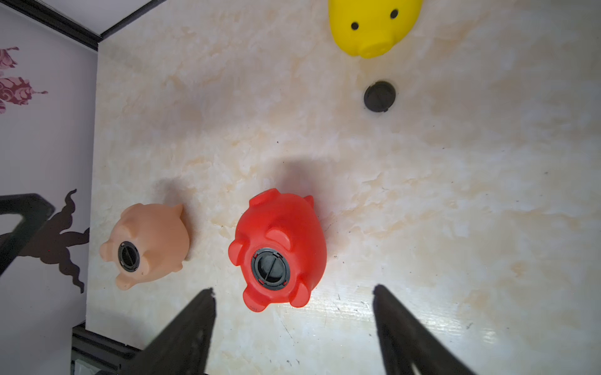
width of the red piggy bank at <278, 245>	101 millimeters
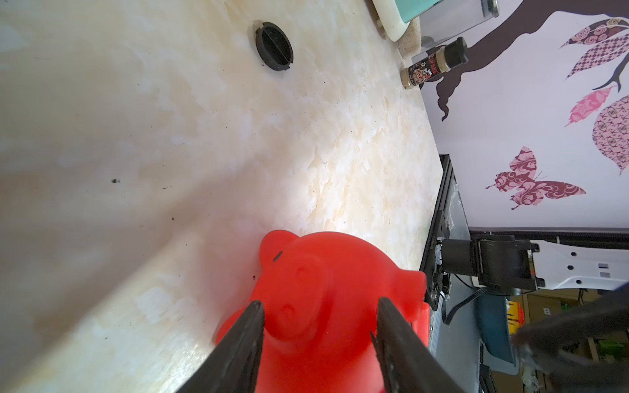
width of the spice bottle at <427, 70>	39 millimeters
